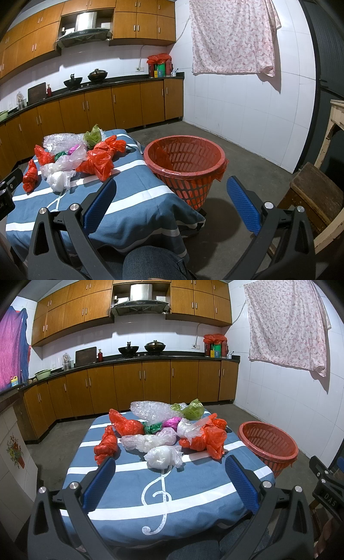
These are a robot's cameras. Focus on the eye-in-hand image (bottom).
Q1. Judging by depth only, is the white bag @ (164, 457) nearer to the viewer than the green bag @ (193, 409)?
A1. yep

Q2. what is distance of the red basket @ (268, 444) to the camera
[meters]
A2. ~0.521 m

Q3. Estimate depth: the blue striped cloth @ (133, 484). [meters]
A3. ~0.268 m

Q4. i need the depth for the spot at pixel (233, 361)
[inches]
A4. ~72.3 in

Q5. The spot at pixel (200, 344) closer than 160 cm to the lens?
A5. nope

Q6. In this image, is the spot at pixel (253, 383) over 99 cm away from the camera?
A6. yep

